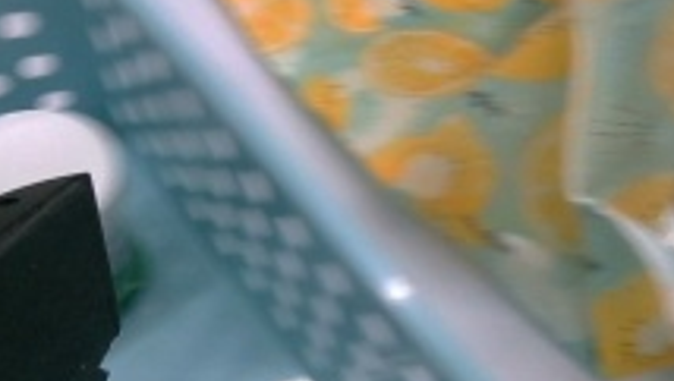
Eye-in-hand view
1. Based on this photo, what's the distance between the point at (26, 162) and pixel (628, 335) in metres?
Roughly 0.174 meters.
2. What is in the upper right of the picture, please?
It is a pale green covering with a yellow-orange fruit print.
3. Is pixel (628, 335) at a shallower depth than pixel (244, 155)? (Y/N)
N.
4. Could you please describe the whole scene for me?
A blue plastic basket or tray with rows of small holes in its side fills the left part of the view, with a round white item inside it. To the right is a pale green covering printed with yellow-orange fruit shapes, and a black piece juts in at the left edge. The picture is rather blurry.
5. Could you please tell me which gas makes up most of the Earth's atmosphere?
Nitrogen.
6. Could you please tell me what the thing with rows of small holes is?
It is a blue plastic container, like a basket or tray.
